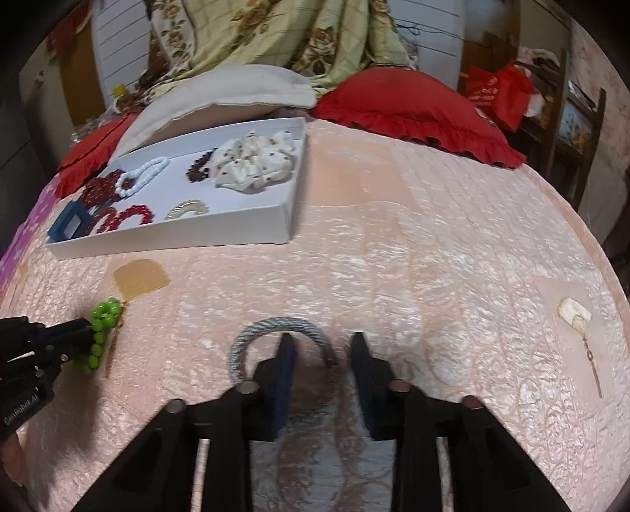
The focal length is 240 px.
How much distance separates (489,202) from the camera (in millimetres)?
208

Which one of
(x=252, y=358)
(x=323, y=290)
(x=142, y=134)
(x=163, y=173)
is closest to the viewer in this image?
(x=252, y=358)

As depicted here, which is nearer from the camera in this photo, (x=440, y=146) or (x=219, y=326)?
(x=219, y=326)

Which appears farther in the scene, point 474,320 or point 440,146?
point 440,146

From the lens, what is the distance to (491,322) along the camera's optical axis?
128 millimetres

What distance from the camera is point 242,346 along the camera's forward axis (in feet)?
0.415

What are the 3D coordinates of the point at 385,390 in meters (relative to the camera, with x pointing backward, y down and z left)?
(-0.077, 0.039, -0.024)

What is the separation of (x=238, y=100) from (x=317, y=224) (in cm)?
27.2

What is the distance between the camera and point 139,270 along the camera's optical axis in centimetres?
16.3

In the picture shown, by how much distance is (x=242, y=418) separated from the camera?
2.51 inches

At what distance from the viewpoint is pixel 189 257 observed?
0.553 ft

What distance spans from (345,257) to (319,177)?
0.344ft

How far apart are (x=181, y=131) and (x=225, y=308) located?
381 millimetres

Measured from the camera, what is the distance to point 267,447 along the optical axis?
94 mm

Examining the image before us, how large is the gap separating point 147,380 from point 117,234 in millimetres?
130

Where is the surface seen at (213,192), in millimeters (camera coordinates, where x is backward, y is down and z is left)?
(-217, -87, 103)

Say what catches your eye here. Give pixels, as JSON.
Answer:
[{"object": "small cream pendant", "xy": [577, 315]}, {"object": "grey braided ring", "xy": [252, 335]}]

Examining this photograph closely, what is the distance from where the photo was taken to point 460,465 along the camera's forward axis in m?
0.048
